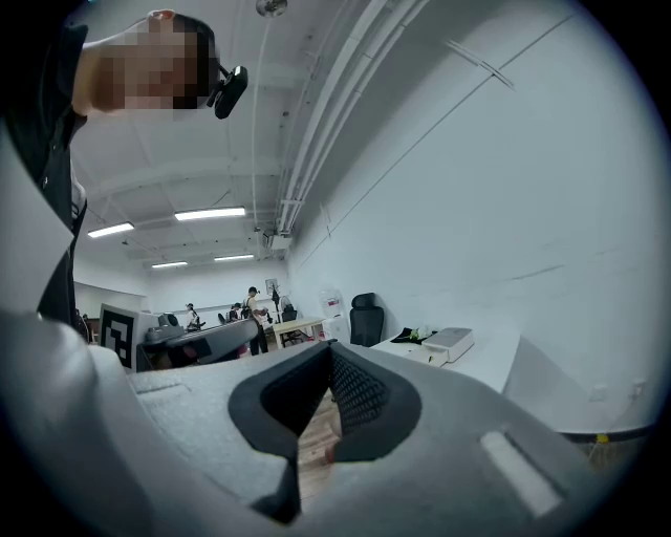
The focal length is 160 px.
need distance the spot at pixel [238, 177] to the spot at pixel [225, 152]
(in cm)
57.8 cm

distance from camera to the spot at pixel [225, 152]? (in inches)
74.6 in

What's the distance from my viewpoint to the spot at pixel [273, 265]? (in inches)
234.4 in

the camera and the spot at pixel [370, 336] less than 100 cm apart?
Nope

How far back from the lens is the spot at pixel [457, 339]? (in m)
0.686 m

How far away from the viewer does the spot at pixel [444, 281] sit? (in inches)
38.0 in

